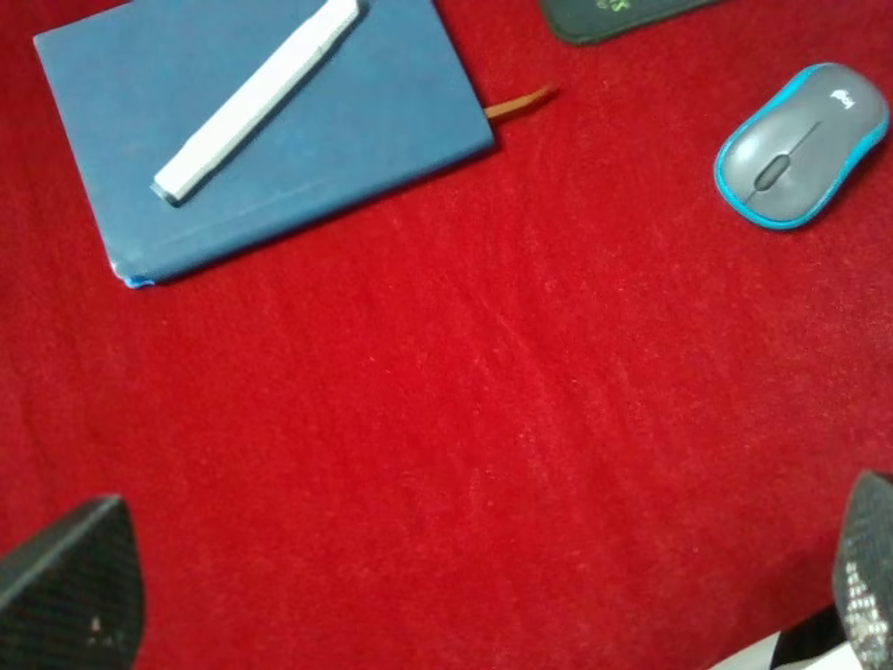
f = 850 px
Say the white pen at (x=205, y=150) is blown leftward. Does it drift toward the middle or the edge of the image?

the edge

Interpolating halfway from the white pen at (x=205, y=150) toward the slate-blue notebook at (x=388, y=112), is the new point to the right or left of where you started?

right

If a plate must go to the right of both the mouse at (x=779, y=168) and the slate-blue notebook at (x=388, y=112) in the image, which one must it go beside, the mouse at (x=779, y=168) or the slate-blue notebook at (x=388, y=112)?

the mouse

